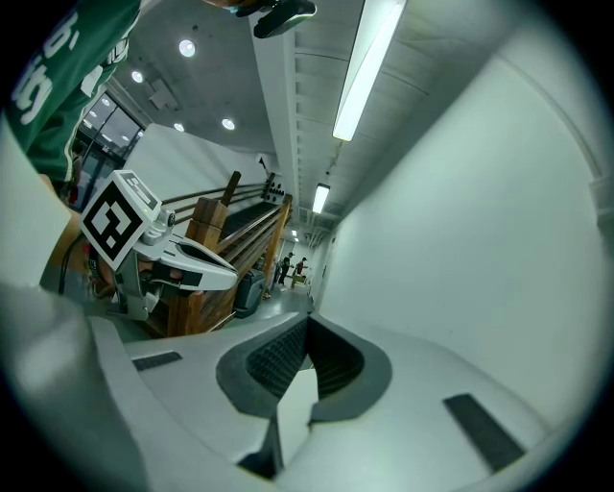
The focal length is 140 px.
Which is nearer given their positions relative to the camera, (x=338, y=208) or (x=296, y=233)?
(x=338, y=208)

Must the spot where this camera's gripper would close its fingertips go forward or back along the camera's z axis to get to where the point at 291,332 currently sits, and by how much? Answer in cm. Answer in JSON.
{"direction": "back", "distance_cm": 2.1}

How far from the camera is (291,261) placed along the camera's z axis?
13.774 feet

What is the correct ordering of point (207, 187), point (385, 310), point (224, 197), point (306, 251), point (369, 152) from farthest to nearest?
point (306, 251), point (224, 197), point (207, 187), point (369, 152), point (385, 310)

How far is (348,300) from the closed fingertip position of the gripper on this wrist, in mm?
1539

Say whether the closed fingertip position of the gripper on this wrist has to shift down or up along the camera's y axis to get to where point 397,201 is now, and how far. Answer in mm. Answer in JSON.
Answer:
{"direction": "up", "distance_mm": 382}

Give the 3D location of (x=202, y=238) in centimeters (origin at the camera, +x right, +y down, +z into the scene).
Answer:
(-70.1, -2.9, 82.9)

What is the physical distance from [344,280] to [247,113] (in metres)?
4.019

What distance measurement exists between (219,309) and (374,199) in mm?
2150

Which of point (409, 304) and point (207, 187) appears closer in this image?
point (409, 304)

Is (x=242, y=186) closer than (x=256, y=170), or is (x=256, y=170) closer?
(x=242, y=186)

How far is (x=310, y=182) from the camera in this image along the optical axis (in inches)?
100.29

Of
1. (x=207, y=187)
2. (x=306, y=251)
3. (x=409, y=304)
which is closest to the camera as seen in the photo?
(x=409, y=304)

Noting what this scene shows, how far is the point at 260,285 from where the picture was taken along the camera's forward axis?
2.215 meters

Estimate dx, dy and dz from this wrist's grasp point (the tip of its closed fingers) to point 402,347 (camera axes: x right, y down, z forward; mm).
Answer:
(468, 462, 442)

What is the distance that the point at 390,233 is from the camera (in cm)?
101.5

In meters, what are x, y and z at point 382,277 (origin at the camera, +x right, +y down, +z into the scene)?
(0.536, 0.250, 0.980)

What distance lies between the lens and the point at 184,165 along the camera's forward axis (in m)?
1.547

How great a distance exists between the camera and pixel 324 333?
0.084m

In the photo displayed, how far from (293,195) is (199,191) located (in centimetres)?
177.6

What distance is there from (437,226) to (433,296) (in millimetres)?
335

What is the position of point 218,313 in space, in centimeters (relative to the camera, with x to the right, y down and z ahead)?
(-102.8, 79.8, 138.4)

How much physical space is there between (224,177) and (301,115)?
82.99 inches

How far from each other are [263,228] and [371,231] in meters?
1.434

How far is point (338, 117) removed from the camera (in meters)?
0.900

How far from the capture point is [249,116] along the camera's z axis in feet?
8.560

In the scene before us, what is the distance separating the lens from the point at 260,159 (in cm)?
428.6
